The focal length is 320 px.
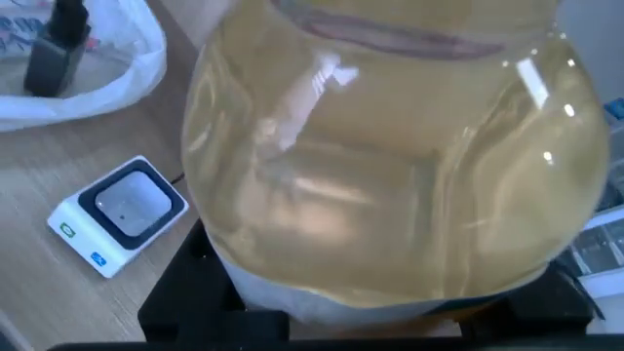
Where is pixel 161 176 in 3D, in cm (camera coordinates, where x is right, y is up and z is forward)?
(-21.5, -0.5, 45.2)

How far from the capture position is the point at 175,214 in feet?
1.475

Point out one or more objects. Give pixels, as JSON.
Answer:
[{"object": "bottle", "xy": [390, 146]}, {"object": "white barcode scanner", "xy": [119, 213]}]

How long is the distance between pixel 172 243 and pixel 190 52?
370 millimetres

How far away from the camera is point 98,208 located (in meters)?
0.372

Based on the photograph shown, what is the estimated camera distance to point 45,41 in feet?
1.245

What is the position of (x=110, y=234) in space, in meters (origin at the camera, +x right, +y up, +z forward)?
(-0.238, -0.073, 0.372)

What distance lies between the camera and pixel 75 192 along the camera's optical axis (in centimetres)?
38.6

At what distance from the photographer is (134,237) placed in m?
0.394

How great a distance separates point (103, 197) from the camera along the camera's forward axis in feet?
1.256

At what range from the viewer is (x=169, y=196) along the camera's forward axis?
45.1 centimetres

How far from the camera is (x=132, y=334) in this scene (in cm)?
36.4

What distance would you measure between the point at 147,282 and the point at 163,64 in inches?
13.39

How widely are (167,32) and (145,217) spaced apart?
0.381 metres
